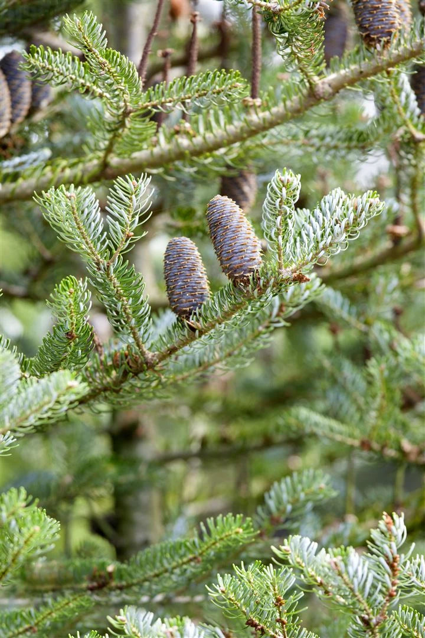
Operator: At what distance from the camera does the pine cone near 233,240 appear? No need to be exact.
Robot: About 58 centimetres
Operator: At what distance from the camera does the brown twig near 193,52 appear? No need to be exact.
Robot: About 68 centimetres
Operator: What gripper opening do I need for the pine cone near 233,240? No need to be exact.
Robot: About 3 centimetres
